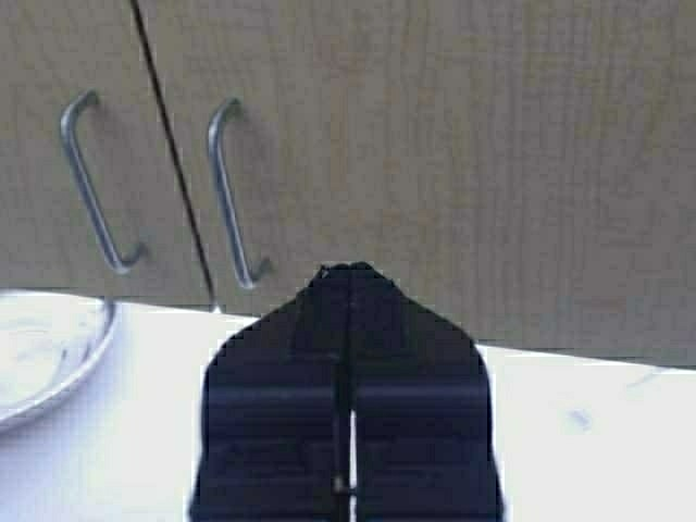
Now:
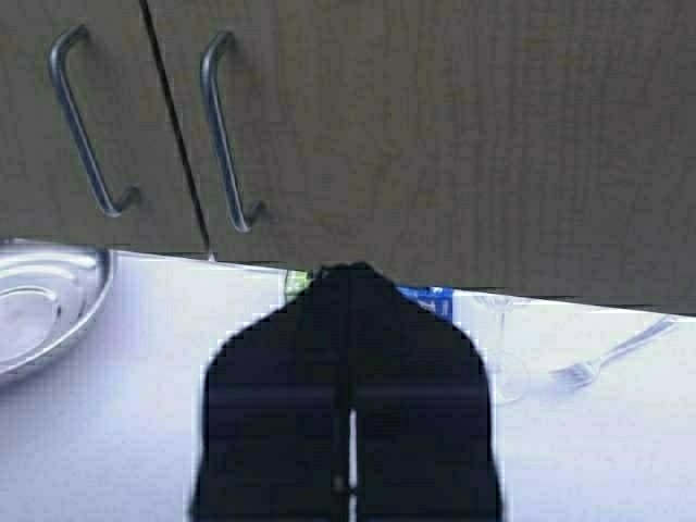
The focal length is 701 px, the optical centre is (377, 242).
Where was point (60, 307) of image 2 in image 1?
[66, 350]
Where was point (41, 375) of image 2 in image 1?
[49, 419]
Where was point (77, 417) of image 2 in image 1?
[83, 461]
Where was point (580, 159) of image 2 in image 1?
[578, 220]
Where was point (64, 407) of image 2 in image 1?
[70, 451]
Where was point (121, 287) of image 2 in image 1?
[127, 329]
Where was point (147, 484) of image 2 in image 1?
out of view
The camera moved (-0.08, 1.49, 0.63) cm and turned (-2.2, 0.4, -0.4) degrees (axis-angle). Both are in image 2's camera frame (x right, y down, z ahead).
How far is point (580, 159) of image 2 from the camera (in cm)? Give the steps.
Same point in image 1: (578, 220)
Lens distortion: small
Without the rotation = (578, 220) rotated by (2.2, -0.4, 0.4) degrees = (573, 194)
Parallax in y = 194 − 159 = 35 px
Pixels from centre = 194 − 242 = -48 px
Depth = (focal length × move down − pixels from centre × move ahead) ÷ parallax = (701 × 1.49 − (-48) × 0.63) ÷ 35 = (1044.49 − (-30.24)) ÷ 35 = 1074.73 ÷ 35 = 30.7 cm
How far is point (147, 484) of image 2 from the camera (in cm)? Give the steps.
Same point in image 1: out of view, so can't triangulate
Estimated depth ≈ 61.1 cm
